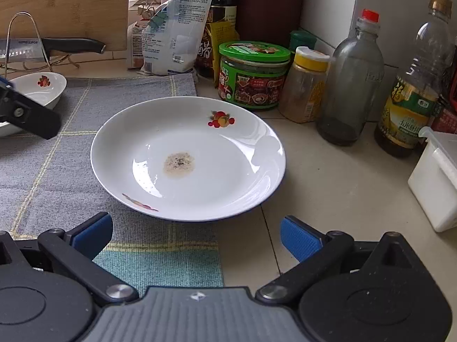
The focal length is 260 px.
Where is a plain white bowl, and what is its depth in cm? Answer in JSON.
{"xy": [193, 159], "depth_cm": 26.4}
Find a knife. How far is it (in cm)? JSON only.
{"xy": [28, 49], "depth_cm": 38.5}
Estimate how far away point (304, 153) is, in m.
0.29
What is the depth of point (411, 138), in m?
0.27
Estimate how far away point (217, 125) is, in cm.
30.4
